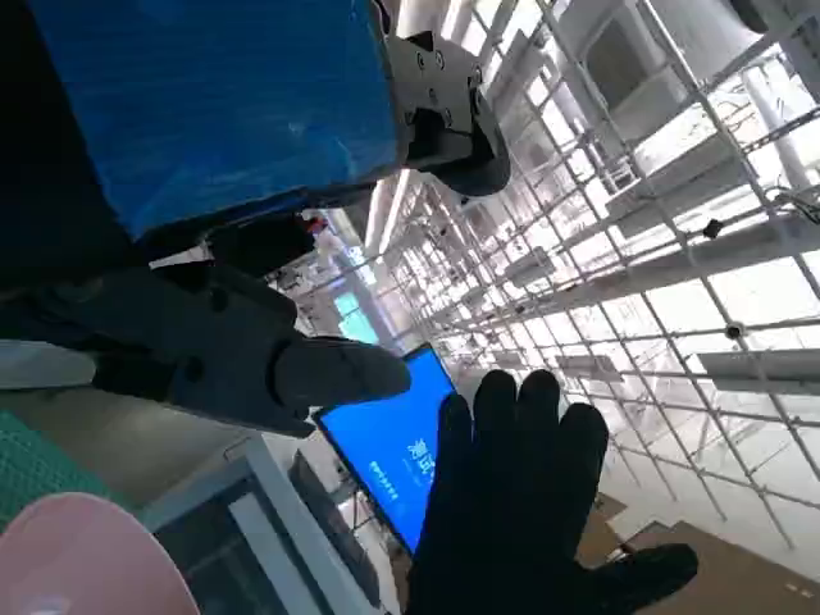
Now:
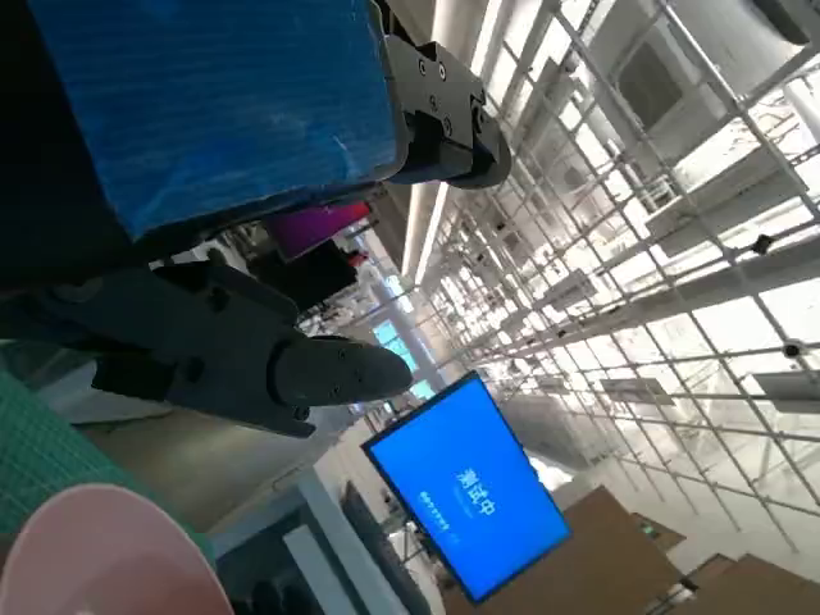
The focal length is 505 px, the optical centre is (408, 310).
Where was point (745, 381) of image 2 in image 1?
[689, 360]
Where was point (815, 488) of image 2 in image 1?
[746, 462]
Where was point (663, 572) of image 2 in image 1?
[604, 537]
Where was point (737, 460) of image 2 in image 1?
[678, 435]
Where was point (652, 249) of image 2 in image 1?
[610, 229]
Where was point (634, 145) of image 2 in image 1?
[598, 125]
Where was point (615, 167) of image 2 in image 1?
[579, 146]
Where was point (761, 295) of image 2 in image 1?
[709, 278]
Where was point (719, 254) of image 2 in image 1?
[672, 237]
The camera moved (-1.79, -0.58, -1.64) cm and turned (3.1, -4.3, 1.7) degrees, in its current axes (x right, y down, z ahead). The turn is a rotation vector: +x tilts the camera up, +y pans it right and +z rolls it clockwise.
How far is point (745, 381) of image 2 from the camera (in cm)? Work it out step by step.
Match in image 1: (689, 360)
Lens distortion: small
Without the rotation = (689, 360) rotated by (-3.1, 4.3, -1.7) degrees = (745, 381)
Shift in x = 745 − 745 = 0 px, too small to triangulate
Depth by eye ≈ 365.2 cm
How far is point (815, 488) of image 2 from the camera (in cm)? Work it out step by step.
Match in image 1: (746, 462)
Lens distortion: small
Without the rotation = (746, 462) rotated by (-3.1, 4.3, -1.7) degrees = (816, 490)
Shift in y = 490 − 488 = 2 px, too small to triangulate
Depth by eye ≈ 335.3 cm
